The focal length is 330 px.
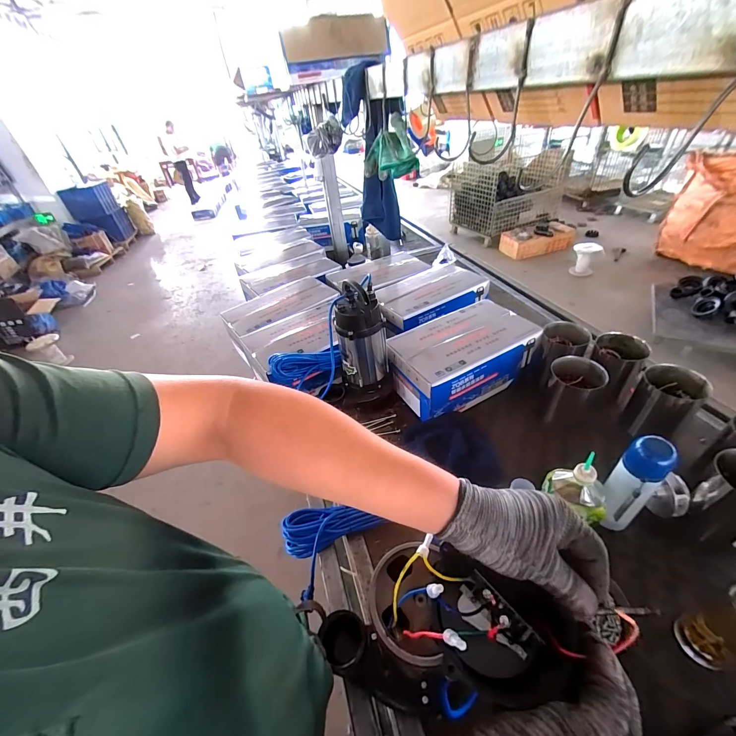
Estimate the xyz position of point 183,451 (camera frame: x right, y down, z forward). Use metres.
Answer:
(-0.173, 0.078, 0.307)

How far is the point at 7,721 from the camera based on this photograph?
0.144 meters

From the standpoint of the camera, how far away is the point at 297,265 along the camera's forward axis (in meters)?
1.488

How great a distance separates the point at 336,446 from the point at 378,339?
1.911 ft

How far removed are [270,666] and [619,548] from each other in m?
0.695

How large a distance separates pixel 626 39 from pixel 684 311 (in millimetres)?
2617

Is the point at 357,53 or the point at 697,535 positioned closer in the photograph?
the point at 697,535

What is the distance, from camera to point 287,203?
2515 millimetres

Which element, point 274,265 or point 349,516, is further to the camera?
point 274,265

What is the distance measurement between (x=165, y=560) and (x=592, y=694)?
13.49 inches

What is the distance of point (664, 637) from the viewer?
1.774 feet

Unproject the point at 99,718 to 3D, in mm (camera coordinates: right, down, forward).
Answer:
(-142, 186, 173)

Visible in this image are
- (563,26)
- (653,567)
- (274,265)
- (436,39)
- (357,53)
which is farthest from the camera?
(274,265)

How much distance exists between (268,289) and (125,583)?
1.192 m

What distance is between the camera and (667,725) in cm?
46.1

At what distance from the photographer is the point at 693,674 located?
19.79 inches

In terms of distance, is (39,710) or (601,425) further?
(601,425)

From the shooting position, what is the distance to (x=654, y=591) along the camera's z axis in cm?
59.0

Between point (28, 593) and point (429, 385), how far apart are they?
72.5 centimetres

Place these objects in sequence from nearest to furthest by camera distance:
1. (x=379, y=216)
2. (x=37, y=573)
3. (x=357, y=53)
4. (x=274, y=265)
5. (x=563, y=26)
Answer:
(x=37, y=573), (x=563, y=26), (x=379, y=216), (x=357, y=53), (x=274, y=265)

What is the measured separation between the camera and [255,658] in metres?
0.290

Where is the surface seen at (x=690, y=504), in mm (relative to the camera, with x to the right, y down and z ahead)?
(634, 269, 643)

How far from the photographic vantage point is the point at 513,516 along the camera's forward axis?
28.0cm
